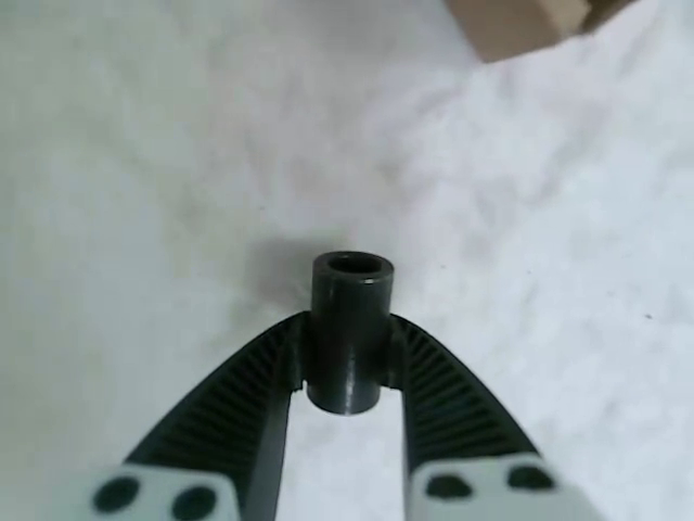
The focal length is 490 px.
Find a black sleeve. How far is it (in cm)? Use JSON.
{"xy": [349, 294], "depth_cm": 10.6}
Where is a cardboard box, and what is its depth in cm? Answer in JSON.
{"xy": [521, 22], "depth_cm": 8.7}
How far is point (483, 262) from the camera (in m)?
0.13
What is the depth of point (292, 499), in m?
0.15
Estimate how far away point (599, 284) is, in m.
0.13
